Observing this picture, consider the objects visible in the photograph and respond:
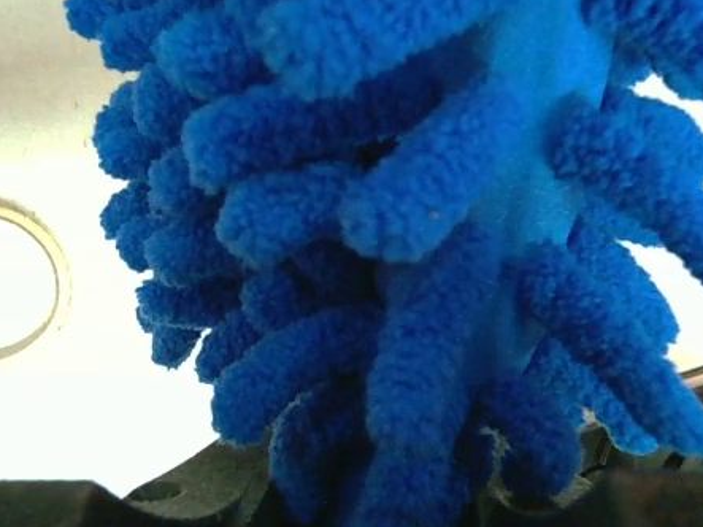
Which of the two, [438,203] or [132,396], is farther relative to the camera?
[132,396]

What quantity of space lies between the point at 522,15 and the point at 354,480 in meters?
0.064

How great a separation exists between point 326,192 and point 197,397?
0.328 m

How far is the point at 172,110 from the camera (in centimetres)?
8.7

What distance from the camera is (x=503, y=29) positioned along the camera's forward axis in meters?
0.070

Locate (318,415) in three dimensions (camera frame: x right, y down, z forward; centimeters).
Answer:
(-0.4, 2.0, 8.3)

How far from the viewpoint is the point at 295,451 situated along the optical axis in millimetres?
83

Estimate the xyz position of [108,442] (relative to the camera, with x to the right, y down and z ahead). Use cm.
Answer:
(-14.3, 10.5, 36.6)

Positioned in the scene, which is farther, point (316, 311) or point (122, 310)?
point (122, 310)

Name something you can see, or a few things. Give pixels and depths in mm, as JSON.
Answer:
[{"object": "duster", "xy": [457, 205], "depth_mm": 66}]

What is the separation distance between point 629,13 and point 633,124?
0.042 feet

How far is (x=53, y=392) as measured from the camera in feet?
1.174

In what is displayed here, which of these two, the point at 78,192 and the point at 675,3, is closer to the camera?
the point at 675,3

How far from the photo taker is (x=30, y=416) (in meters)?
0.355

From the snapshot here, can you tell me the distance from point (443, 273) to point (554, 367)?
0.090 feet

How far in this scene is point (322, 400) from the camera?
0.274 ft

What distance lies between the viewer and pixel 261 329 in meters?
0.087

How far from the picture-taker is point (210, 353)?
3.84 inches
